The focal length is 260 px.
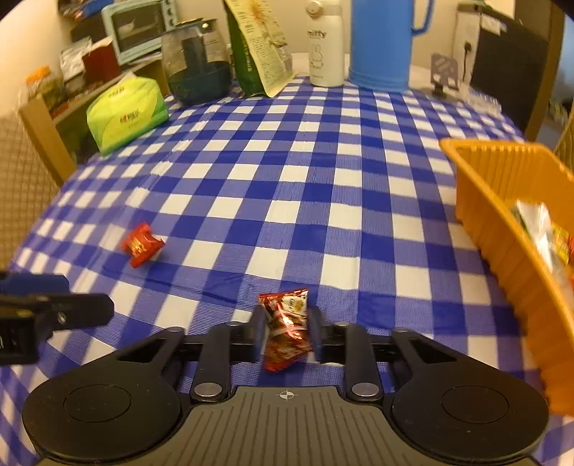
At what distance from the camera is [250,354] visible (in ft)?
0.287

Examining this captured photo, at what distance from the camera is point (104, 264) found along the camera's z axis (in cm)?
21.1

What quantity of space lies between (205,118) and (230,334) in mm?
387

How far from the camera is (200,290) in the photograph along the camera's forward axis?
0.191 m

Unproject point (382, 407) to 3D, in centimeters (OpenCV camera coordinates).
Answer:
(2.2, 3.7, 5.2)

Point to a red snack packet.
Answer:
(285, 329)

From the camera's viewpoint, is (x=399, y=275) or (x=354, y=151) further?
(x=354, y=151)

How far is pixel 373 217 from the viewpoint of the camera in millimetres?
225

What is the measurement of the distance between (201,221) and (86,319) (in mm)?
141

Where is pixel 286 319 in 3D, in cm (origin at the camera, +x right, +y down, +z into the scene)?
(0.0, 3.6, 13.3)

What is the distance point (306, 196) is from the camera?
24.4 centimetres

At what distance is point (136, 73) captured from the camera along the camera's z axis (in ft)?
2.639

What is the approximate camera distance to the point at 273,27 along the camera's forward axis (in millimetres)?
416

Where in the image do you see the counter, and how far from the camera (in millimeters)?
(323, 179), 260 millimeters

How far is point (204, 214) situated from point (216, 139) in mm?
146

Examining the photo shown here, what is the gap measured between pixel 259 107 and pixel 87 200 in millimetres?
293

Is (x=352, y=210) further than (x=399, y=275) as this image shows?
Yes

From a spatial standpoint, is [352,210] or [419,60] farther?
[419,60]

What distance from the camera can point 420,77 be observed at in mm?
516
